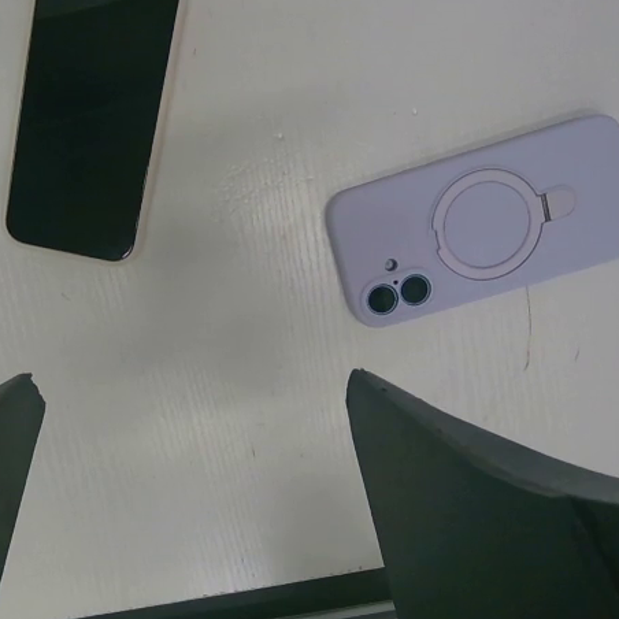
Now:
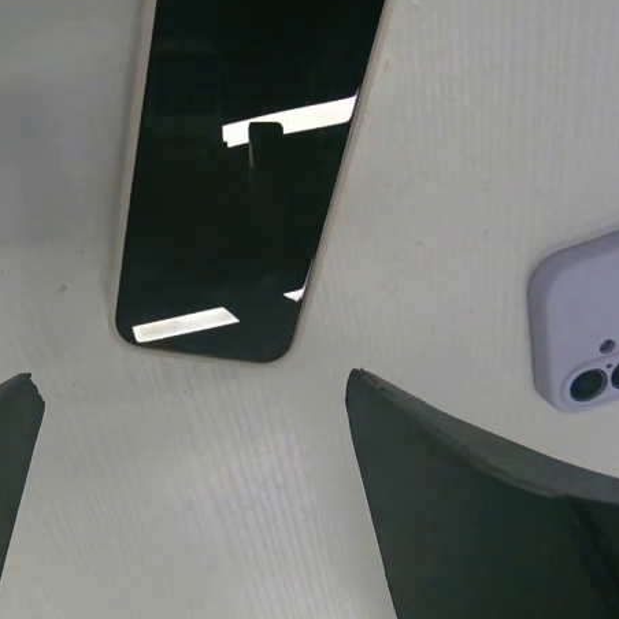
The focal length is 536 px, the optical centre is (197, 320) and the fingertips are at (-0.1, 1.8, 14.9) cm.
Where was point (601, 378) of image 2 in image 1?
[393, 294]
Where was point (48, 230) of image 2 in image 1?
out of view
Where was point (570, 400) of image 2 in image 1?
[370, 313]
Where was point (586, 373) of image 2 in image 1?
[378, 288]
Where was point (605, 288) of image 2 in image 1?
[379, 214]
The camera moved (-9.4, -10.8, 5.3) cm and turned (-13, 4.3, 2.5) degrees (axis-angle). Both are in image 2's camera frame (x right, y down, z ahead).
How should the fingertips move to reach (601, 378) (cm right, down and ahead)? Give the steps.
In image 1: (393, 294)
Lens distortion: small
Without the rotation = (393, 294) rotated by (13, -4.3, -2.5) degrees = (351, 163)
Parallax in x = 351 - 601 = -250 px
Pixels from centre = 351 - 197 = 154 px
Depth = (focal length * move right - pixels from centre * move ahead) / parallax = (536 * (-9.4) - 154 * 5.3) / (-250) = (-5038.4 - 816.2) / (-250) = -5854.6 / (-250) = 23.4 cm
Right of the camera ≈ 17.9 cm
Down from the camera ≈ 2.6 cm
Offset = (right, down, depth) - fingertips = (17.9, 2.6, 23.4) - (-0.1, 1.8, 14.9) = (18.0, 0.8, 8.5) cm
Is that point where the fingertips would close? no
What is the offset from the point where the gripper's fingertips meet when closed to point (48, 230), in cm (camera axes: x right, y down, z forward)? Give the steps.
In image 1: out of view, so can't triangulate
Depth ≈ 19.6 cm
Right of the camera = (x - centre x) * depth / focal length = (48 - 197) * 19.6 / 536 = -5.4 cm
Down from the camera = (y - centre y) * depth / focal length = (230 - 320) * 19.6 / 536 = -3.3 cm
Offset = (right, down, depth) - fingertips = (-5.4, -3.3, 19.6) - (-0.1, 1.8, 14.9) = (-5.3, -5.1, 4.7) cm
Is that point where the fingertips would close? no
